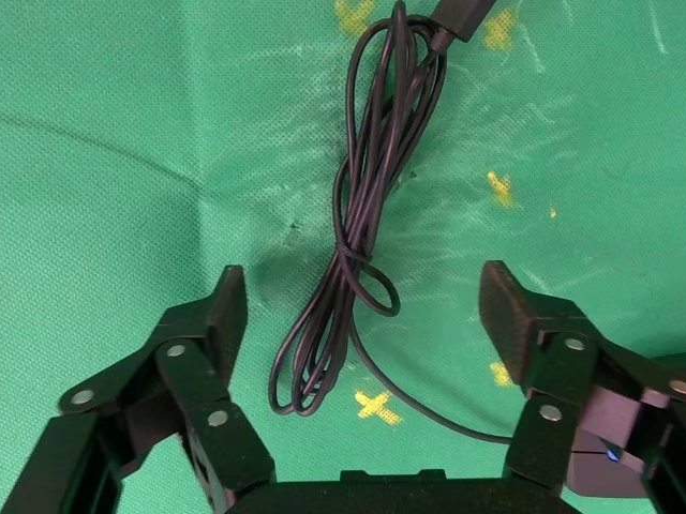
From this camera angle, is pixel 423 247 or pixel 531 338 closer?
pixel 531 338

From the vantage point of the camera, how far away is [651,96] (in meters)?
0.194

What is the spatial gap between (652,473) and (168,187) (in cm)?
14.9

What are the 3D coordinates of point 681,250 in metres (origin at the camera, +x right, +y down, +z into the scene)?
(0.153, -0.003, 0.212)

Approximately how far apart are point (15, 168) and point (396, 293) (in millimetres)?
130

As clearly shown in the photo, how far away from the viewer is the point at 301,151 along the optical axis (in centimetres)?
16.1

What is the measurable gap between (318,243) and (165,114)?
6.6cm

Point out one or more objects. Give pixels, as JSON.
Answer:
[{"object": "cord", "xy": [366, 171]}]

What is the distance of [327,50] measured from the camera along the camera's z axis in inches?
6.18

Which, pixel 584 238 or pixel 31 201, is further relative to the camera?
pixel 584 238

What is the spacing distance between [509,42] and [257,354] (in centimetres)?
14.9

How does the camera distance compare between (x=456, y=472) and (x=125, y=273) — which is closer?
(x=125, y=273)

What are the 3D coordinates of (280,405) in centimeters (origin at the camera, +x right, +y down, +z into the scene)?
(-2.3, 5.5, 17.2)

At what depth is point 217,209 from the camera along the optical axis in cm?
15.7

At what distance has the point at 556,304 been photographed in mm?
129

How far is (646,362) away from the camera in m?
0.106

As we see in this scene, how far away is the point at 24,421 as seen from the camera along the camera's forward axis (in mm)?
153

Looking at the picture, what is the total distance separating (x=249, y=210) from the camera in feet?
0.524
